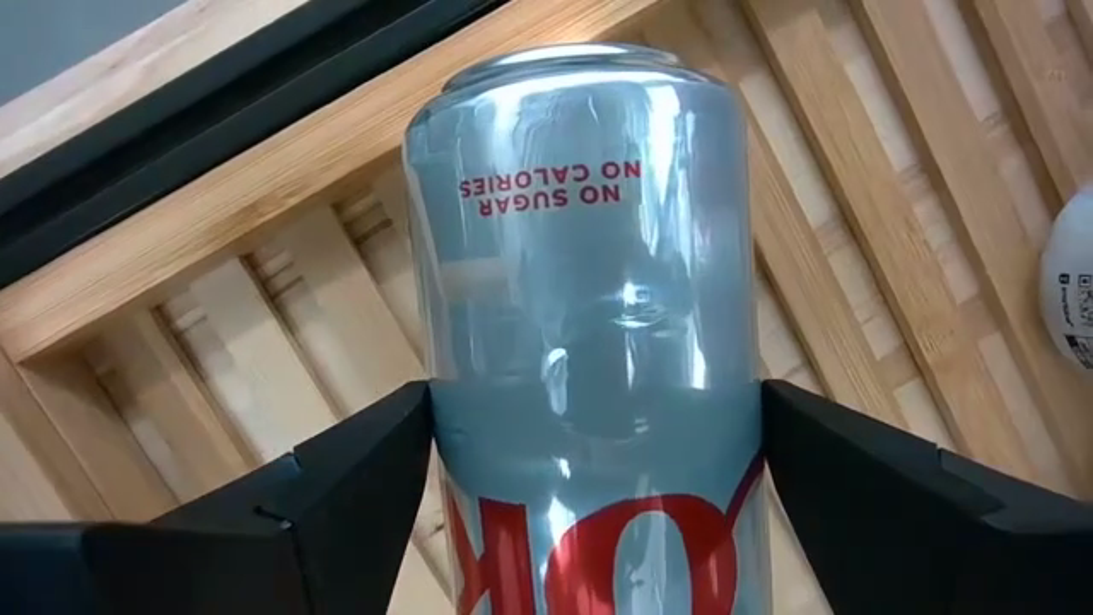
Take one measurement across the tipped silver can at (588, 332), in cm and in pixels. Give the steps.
Physical span ≈ 5.5 cm
Edge pixels: (428, 342), (756, 323)
Span in the image = √((756 − 428)² + (342 − 323)²) = 329 px
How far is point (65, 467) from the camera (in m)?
0.114
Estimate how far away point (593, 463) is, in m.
0.081
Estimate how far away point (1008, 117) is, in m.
0.115
